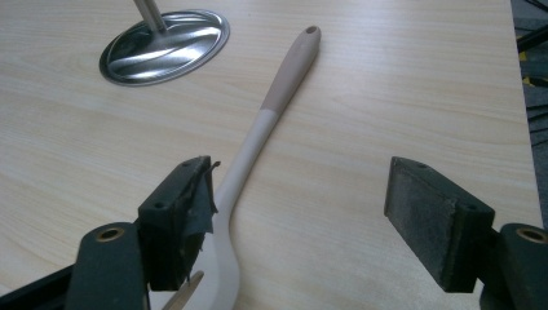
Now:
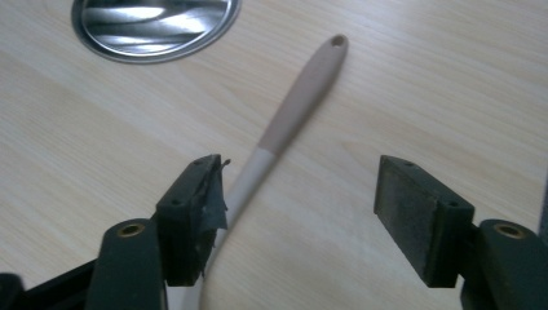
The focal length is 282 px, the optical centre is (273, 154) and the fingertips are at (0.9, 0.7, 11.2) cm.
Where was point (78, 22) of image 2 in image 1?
[104, 69]
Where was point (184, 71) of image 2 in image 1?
[192, 80]
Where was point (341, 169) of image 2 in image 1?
[337, 116]
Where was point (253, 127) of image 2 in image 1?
[254, 103]
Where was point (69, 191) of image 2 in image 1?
[106, 179]
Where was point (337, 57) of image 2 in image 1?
[314, 40]
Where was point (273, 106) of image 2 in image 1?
[268, 86]
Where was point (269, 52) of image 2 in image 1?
[258, 54]
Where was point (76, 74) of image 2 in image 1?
[105, 102]
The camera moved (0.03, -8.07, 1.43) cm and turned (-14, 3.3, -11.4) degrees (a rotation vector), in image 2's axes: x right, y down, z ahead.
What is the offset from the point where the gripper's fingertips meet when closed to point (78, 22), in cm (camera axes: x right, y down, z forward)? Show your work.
Match in image 1: (104, 69)
Lens distortion: small
Corrected for the turn = (104, 69) rotated by (14, -3.3, 11.4) degrees = (88, -60)
Parallax in y = -60 − 22 = -82 px
Pixels from centre = -60 − 154 = -214 px
Depth = (focal length × move down − pixels from centre × move ahead) / parallax = (282 × (-8.07) − (-214) × 1.43) / (-82) = (-2275.74 − (-306.02)) / (-82) = -1969.72 / (-82) = 24.0 cm
Right of the camera ≈ -16.8 cm
Down from the camera ≈ -11.4 cm
Offset = (right, down, depth) − fingertips = (-16.8, -11.4, 24.0) − (0.9, 0.7, 11.2) = (-17.7, -12.1, 12.8) cm
Would closing now pinch that exact spot? no
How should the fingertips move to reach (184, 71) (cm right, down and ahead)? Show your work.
Match in image 1: (192, 80)
Lens distortion: small
Corrected for the turn = (192, 80) rotated by (14, -3.3, 11.4) degrees = (190, -21)
Parallax in y = -21 − 71 = -92 px
Pixels from centre = -21 − 154 = -175 px
Depth = (focal length × move down − pixels from centre × move ahead) / parallax = (282 × (-8.07) − (-175) × 1.43) / (-92) = (-2275.74 − (-250.25)) / (-92) = -2025.49 / (-92) = 22.0 cm
Right of the camera = (x − centre x) × depth / focal length = (184 − 273) × 22.0 / 282 = -6.9 cm
Down from the camera = (y − centre y) × depth / focal length = (71 − 154) × 22.0 / 282 = -6.5 cm
Offset = (right, down, depth) − fingertips = (-6.9, -6.5, 22.0) − (0.9, 0.7, 11.2) = (-7.8, -7.2, 10.8) cm
Would closing now pinch that exact spot? no
